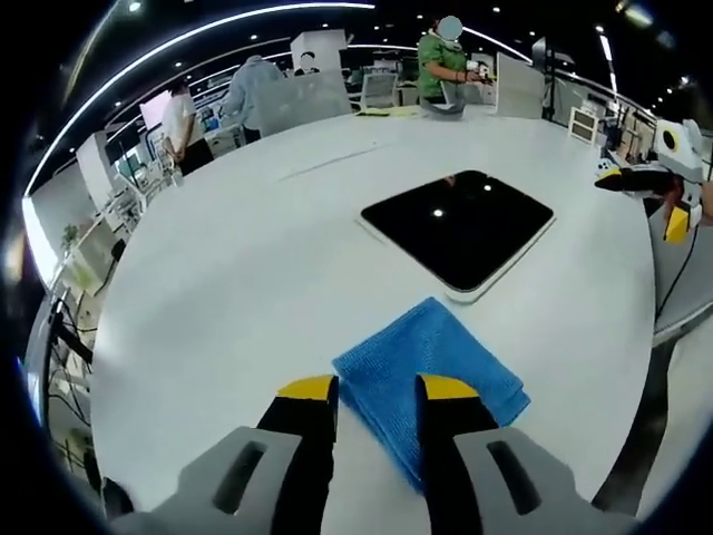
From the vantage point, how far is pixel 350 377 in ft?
0.43

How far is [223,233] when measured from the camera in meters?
0.30

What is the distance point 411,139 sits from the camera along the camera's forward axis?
50.0cm

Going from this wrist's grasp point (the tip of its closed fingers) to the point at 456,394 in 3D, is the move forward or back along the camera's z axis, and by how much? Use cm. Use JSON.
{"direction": "back", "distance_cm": 4.2}

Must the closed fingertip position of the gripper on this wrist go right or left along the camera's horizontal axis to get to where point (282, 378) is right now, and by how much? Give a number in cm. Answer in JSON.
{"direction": "left", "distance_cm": 6.1}

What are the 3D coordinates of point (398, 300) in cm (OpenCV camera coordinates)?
(2.3, 2.2, 19.0)

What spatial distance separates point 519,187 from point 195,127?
2329 mm

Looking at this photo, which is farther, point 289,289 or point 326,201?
point 326,201

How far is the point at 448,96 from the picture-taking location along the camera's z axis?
3.864 ft

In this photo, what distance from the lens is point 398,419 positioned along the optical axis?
0.11 meters

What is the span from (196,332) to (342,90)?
1205 mm

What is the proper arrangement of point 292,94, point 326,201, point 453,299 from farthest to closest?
point 292,94 > point 326,201 > point 453,299

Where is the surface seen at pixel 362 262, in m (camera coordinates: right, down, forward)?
(-0.007, -0.010, 0.223)

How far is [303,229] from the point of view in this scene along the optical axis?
273mm

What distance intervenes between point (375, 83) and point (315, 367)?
2951 mm

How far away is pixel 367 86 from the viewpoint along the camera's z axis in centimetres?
204.1

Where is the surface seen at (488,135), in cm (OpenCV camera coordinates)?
(35.1, -40.8, 55.0)

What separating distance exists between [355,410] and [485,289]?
0.14 meters

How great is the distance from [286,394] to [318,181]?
35.5 cm

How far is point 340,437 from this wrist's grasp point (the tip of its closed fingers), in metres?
0.06

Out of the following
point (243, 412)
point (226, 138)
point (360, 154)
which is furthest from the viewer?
point (226, 138)

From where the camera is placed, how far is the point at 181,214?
39.3 cm

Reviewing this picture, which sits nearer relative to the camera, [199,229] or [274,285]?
[274,285]

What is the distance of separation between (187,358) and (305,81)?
1.18 m

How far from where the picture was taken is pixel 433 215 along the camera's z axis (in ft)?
0.84

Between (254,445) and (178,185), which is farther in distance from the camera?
(178,185)

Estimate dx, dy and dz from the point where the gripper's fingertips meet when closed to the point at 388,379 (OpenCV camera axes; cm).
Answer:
(1.3, 1.2, 0.4)
